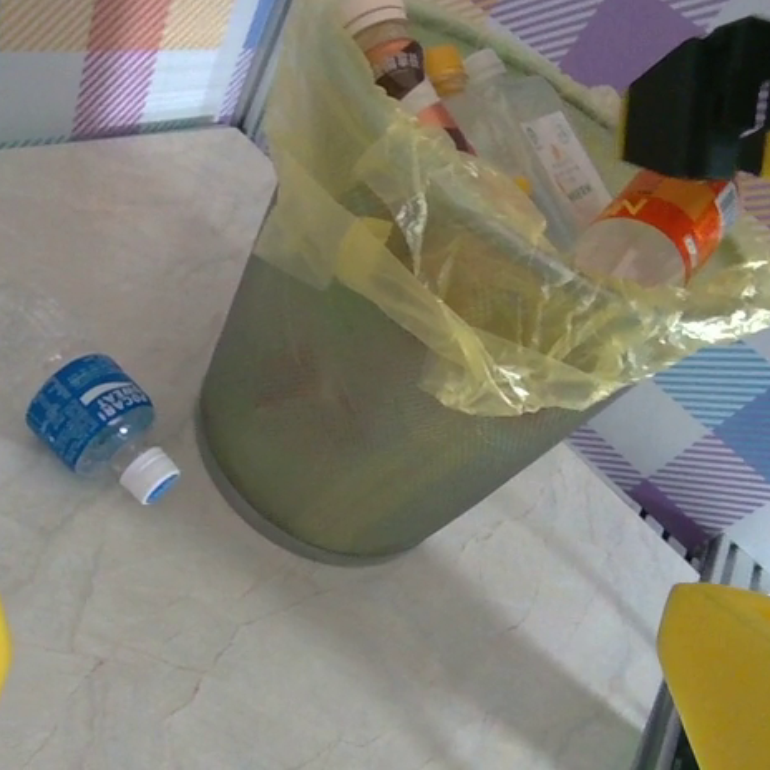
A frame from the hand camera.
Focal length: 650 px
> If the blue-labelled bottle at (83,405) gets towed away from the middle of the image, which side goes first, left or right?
left
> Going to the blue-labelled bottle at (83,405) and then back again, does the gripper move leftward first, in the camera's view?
yes
